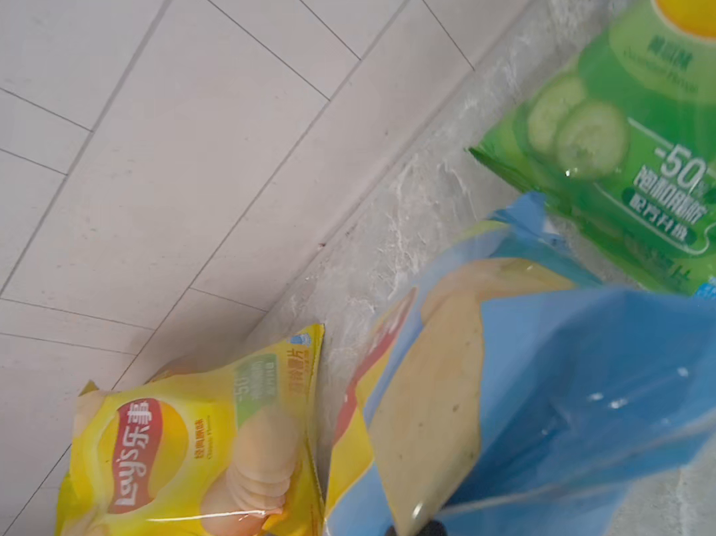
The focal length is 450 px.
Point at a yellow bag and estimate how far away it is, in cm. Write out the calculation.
Position in the image: (193, 465)
Endpoints: (59, 499), (313, 435)
Apparent size = √((313 − 59)² + (499 − 435)²) = 262 px
Actual size ≈ 19.5 cm
Depth = focal length × actual size / apparent size = 450 × 19.5 / 262 = 33.5 cm
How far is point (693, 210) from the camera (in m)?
0.196
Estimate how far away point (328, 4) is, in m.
0.299
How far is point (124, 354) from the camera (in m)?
0.437
